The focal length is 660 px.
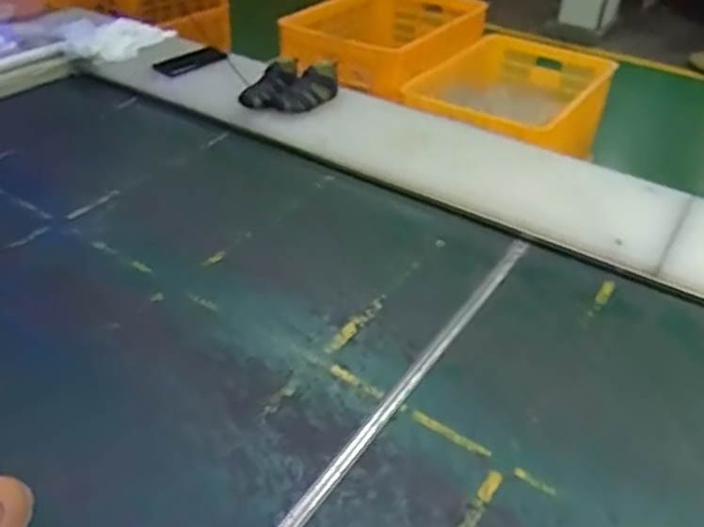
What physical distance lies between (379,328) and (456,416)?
166mm

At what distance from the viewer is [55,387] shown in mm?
819

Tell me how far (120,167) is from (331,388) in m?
0.718

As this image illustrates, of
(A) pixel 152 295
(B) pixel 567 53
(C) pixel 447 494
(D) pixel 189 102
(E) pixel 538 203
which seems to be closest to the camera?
(C) pixel 447 494

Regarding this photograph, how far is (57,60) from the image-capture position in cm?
152.6

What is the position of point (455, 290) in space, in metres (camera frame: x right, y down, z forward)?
(0.154, 0.040, 0.989)

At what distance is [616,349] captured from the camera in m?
0.904

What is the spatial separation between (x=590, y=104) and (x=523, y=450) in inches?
56.99

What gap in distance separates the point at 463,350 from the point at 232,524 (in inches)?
14.74

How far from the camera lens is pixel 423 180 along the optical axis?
1.374m

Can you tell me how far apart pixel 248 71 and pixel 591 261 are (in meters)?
0.916

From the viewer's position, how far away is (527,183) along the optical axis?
4.420 ft

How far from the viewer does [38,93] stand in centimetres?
153.6

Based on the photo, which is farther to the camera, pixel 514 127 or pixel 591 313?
pixel 514 127

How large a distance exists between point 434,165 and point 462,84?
74.1 cm

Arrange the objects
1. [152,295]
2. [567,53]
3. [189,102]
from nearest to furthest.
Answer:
[152,295] < [189,102] < [567,53]

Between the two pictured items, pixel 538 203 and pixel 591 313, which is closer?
pixel 591 313

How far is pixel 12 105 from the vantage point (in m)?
1.521

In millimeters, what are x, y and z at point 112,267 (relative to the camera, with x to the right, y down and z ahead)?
(-361, 6, 1001)

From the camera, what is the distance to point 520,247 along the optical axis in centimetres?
108.3

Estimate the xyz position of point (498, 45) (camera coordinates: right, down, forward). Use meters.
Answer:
(0.474, -0.706, 2.149)

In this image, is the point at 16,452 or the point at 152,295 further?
the point at 152,295

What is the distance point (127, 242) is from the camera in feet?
3.758
